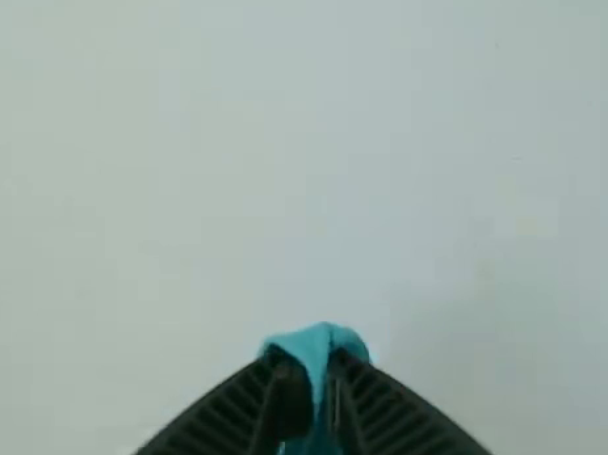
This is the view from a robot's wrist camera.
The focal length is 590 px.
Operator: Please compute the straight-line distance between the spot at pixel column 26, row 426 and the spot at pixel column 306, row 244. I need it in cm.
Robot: 28.2cm
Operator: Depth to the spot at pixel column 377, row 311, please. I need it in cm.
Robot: 38.2cm
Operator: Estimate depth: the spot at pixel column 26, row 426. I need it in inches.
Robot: 18.7in
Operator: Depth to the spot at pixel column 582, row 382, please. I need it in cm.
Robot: 38.0cm
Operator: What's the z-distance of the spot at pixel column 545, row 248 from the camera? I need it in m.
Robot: 0.348m
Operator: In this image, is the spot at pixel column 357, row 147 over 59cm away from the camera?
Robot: no
